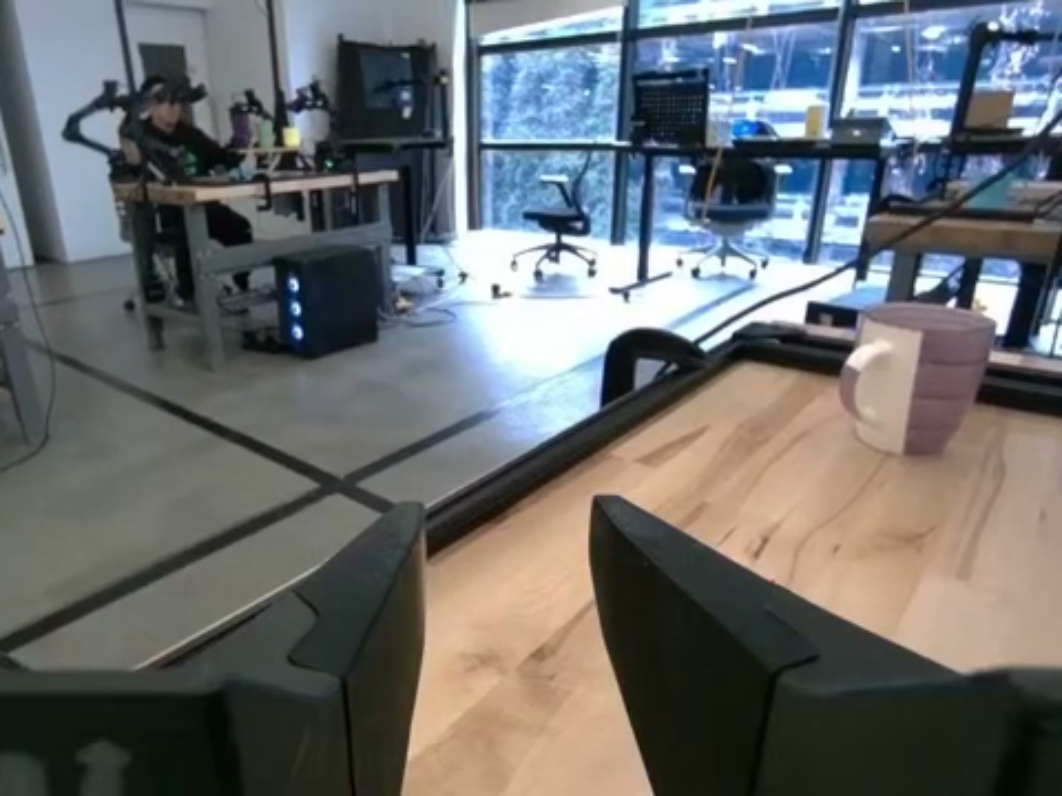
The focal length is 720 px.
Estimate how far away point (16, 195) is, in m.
4.991
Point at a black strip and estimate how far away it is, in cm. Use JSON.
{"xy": [217, 430], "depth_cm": 265.4}
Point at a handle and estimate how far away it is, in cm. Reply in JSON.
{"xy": [870, 352], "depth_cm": 52.7}
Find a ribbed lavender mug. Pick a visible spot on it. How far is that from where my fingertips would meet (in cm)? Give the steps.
Where the fingertips would meet: pixel (505, 531), depth ~ 11.0 cm
Ribbed lavender mug: pixel (914, 368), depth ~ 51.4 cm
Ahead = object depth - fingertip depth = 51.4 - 11.0 = 40.4 cm
Right of the fingertips ~ 33.4 cm
Down from the fingertips ~ -4.6 cm
Total distance = sqrt(ahead**2 + right**2 + down**2) = sqrt(40.4**2 + 33.4**2 + (-4.6)**2) = 52.6 cm
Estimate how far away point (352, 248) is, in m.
3.353
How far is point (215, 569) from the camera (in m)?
1.833
